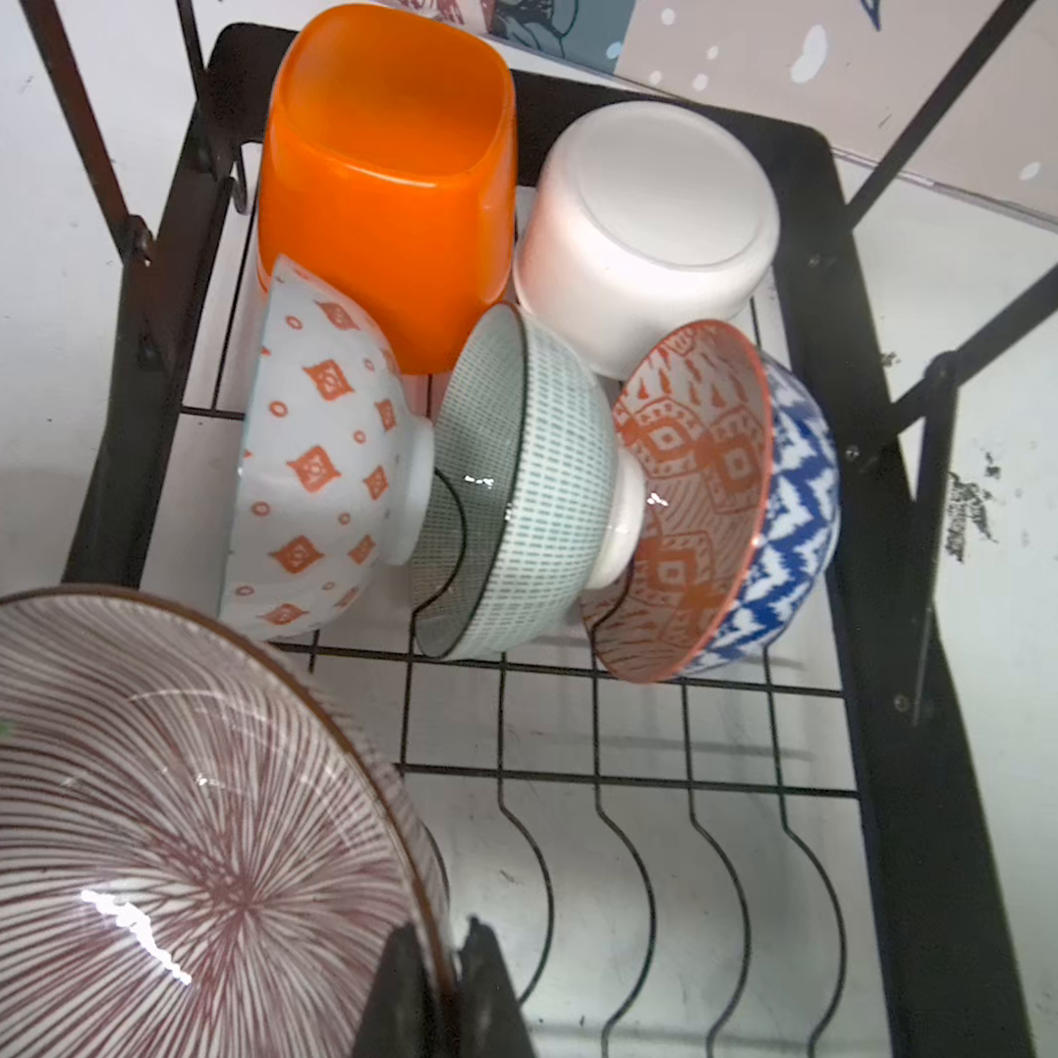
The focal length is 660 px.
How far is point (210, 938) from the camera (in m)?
0.137
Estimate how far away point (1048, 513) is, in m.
0.338
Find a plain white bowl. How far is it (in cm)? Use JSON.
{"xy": [650, 239], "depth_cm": 26.0}
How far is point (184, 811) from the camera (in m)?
0.136
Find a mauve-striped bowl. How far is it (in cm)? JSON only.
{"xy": [106, 1013], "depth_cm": 13.1}
